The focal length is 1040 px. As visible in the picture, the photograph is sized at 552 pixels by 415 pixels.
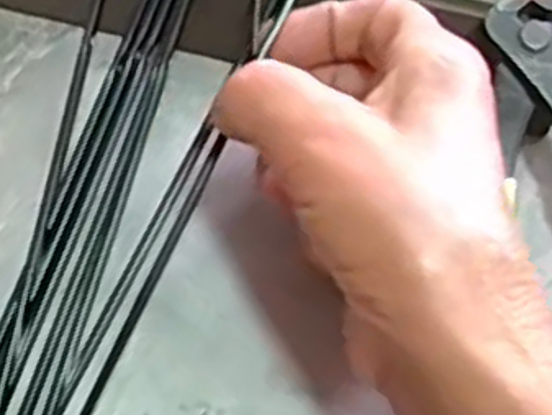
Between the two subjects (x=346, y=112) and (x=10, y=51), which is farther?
(x=10, y=51)

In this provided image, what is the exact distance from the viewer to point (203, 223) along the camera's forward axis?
355 mm

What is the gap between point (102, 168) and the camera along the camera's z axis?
0.343 metres

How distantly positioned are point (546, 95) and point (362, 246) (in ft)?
0.393

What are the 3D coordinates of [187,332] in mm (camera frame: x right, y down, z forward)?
(-28, 40, 335)

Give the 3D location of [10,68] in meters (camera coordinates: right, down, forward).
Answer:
(-0.095, -0.050, 0.373)

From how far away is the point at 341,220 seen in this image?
0.835 ft

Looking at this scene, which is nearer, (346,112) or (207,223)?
(346,112)

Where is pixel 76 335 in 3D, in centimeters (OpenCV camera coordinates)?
(-6.3, 4.0, 32.9)

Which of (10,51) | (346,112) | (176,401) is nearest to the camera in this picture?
(346,112)

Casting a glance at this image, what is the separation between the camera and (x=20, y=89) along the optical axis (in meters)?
0.371

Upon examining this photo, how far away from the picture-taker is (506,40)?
342mm

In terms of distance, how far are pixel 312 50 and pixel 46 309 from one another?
11.7cm

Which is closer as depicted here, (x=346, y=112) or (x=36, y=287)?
(x=346, y=112)

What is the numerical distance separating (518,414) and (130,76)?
177 millimetres

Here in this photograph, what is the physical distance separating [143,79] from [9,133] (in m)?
0.054

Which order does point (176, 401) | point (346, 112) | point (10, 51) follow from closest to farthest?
point (346, 112) < point (176, 401) < point (10, 51)

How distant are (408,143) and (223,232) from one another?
0.111 m

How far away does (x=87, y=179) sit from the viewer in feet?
1.120

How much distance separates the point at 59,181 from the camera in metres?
0.339

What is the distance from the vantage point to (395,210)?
9.84 inches

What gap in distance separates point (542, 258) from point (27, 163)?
0.180m

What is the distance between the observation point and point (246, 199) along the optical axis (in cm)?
35.5
